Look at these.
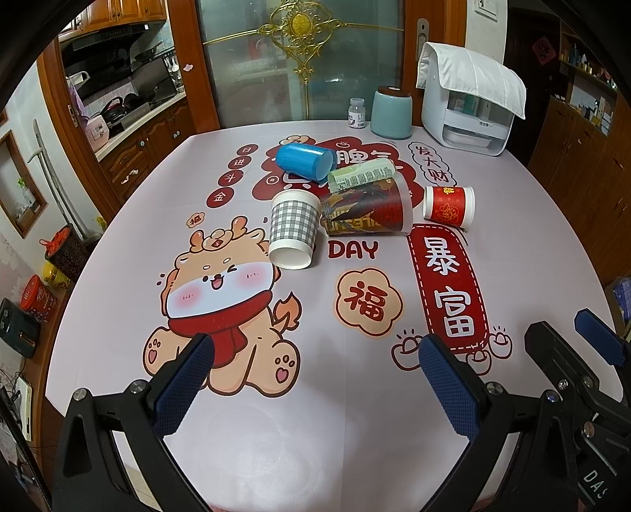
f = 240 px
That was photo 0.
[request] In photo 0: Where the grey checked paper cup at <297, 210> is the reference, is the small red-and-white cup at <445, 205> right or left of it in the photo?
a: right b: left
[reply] a: right
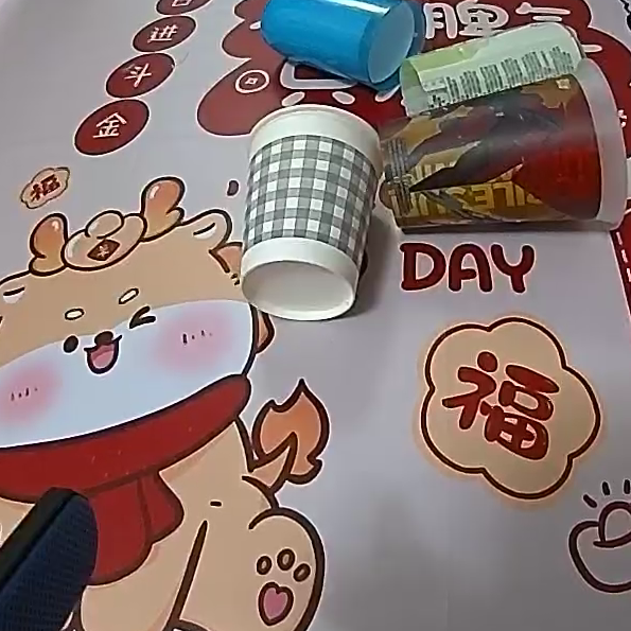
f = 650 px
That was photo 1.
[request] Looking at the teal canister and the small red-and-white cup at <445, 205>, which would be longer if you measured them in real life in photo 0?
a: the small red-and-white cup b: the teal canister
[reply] b: the teal canister
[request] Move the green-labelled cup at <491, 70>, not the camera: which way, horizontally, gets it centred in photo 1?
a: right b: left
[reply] b: left
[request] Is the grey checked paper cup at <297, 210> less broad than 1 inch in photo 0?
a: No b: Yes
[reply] a: No
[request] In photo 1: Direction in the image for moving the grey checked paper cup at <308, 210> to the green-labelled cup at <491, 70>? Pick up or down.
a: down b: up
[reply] b: up
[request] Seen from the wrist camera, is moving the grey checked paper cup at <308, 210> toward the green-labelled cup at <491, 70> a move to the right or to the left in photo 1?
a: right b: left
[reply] a: right
